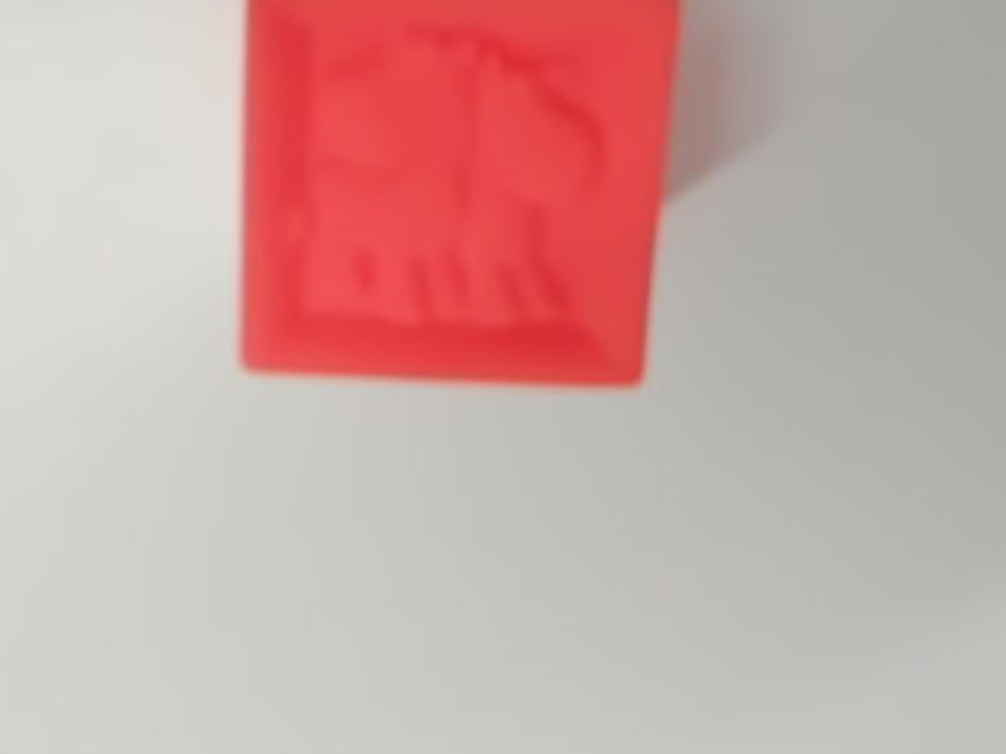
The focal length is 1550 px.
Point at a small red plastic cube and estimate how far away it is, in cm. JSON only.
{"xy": [458, 93], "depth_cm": 20.3}
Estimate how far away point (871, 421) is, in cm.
26.7
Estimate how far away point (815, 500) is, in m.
0.271
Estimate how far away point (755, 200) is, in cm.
25.6
